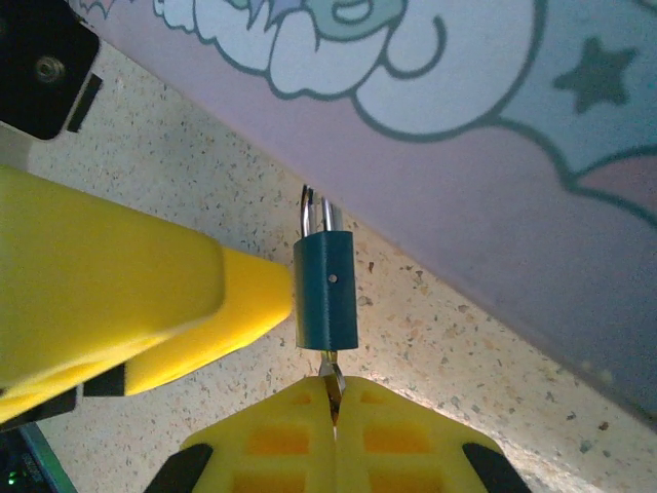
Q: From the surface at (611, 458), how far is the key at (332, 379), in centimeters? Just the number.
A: 6.9
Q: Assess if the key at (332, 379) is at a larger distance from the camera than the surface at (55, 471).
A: no
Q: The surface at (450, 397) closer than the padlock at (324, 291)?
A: no
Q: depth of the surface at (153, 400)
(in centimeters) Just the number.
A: 22.9
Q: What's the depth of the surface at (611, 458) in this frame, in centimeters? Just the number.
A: 9.3
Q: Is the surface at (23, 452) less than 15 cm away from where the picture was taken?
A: no
